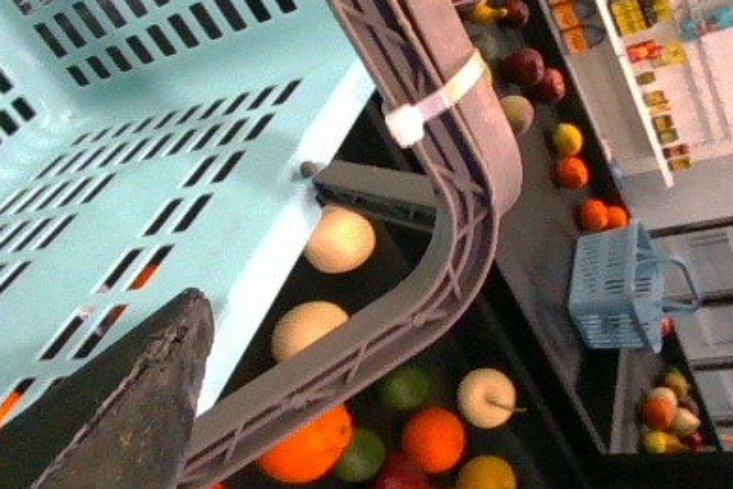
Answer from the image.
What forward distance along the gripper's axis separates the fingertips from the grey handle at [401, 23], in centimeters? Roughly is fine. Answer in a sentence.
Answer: Projected onto the approach axis, the distance from the fingertips to the grey handle at [401, 23] comes to 9 centimeters.
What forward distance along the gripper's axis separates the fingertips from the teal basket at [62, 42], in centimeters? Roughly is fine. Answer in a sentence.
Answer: Projected onto the approach axis, the distance from the fingertips to the teal basket at [62, 42] comes to 32 centimeters.
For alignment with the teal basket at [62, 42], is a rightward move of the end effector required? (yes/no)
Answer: no
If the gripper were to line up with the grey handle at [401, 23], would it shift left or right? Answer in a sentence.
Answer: Aligning the TCP with the grey handle at [401, 23] requires a shift to the left.
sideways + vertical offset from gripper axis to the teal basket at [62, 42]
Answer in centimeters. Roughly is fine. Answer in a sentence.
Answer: In the gripper's own frame, pointing the fingers straight at the teal basket at [62, 42] calls for a shift of 22 centimeters to the left and 8 centimeters down.
